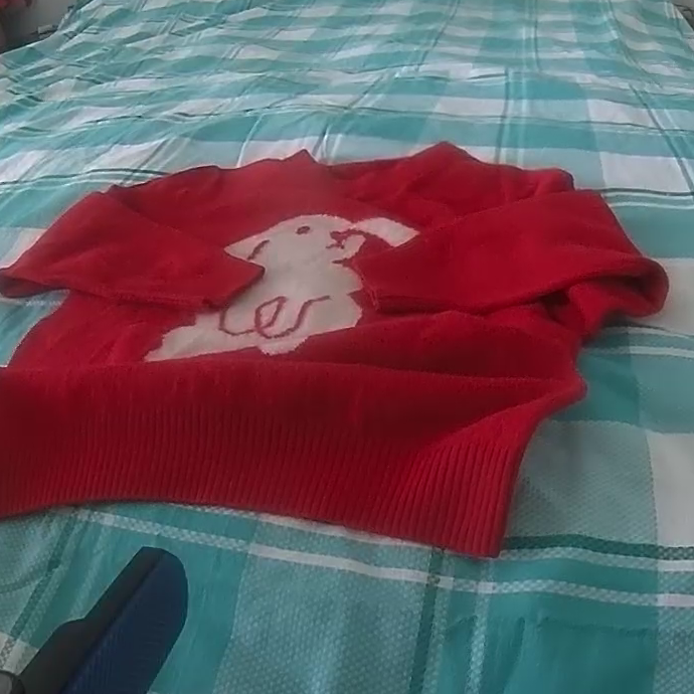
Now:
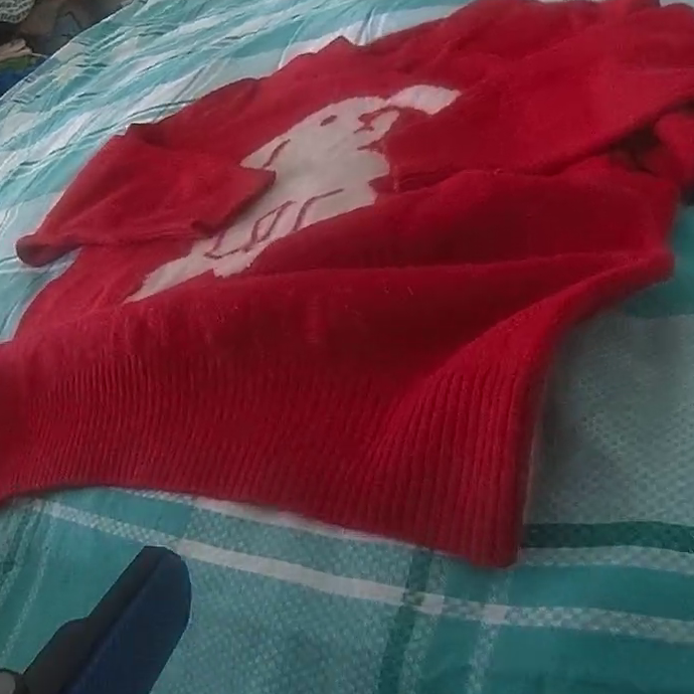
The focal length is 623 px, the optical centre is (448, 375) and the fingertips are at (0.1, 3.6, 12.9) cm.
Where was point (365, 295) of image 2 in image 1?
[393, 389]
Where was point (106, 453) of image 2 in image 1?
[166, 477]
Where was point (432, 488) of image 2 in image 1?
[445, 514]
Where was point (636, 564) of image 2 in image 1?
[569, 557]
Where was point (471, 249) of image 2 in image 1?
[455, 367]
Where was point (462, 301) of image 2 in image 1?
[458, 401]
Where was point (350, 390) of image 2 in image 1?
[380, 450]
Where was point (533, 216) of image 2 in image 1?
[498, 351]
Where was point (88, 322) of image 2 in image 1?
[140, 370]
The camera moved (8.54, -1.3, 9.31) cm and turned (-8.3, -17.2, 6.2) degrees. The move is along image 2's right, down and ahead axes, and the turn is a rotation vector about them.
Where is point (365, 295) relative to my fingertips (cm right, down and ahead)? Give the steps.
Same point in image 1: (393, 389)
Lens distortion: small
Corrected for the turn = (393, 389) rotated by (8.3, 17.2, -6.2) degrees = (579, 293)
Shift in x = 579 - 365 = 214 px
Pixels from centre = 579 - 448 = 131 px
Depth = (focal length * move right - pixels from centre * move ahead) / shift = (623 * 8.54 - 131 * 9.31) / 214 = (5320.42 - 1219.61) / 214 = 4100.81 / 214 = 19.2 cm
Right of the camera = (x - centre x) * depth / focal length = (365 - 448) * 19.2 / 623 = -2.6 cm
Down from the camera = (y - centre y) * depth / focal length = (295 - 375) * 19.2 / 623 = -2.5 cm
From the fingertips = (right, down, depth) - fingertips = (-2.6, -2.5, 19.2) - (0.1, 3.6, 12.9) = (-2.7, -6.1, 6.3) cm
Is that point where the fingertips would close? no
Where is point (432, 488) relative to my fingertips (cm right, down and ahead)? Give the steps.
Same point in image 1: (445, 514)
Lens distortion: small
Corrected for the turn = (445, 514) rotated by (8.3, 17.2, -6.2) degrees = (646, 415)
Shift in x = 646 - 432 = 214 px
Pixels from centre = 646 - 448 = 198 px
Depth = (focal length * move right - pixels from centre * move ahead) / shift = (623 * 8.54 - 198 * 9.31) / 214 = (5320.42 - 1843.38) / 214 = 3477.04 / 214 = 16.2 cm
Right of the camera = (x - centre x) * depth / focal length = (432 - 448) * 16.2 / 623 = -0.4 cm
Down from the camera = (y - centre y) * depth / focal length = (488 - 375) * 16.2 / 623 = 2.9 cm
From the fingertips = (right, down, depth) - fingertips = (-0.4, 2.9, 16.2) - (0.1, 3.6, 12.9) = (-0.5, -0.7, 3.3) cm
Is that point where the fingertips would close? no
